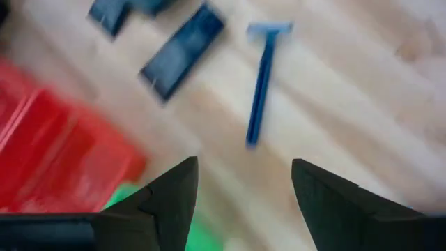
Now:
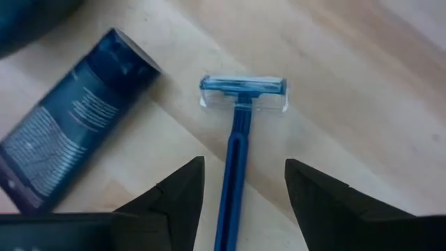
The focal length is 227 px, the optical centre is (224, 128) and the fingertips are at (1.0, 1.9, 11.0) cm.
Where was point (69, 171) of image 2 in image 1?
[179, 77]
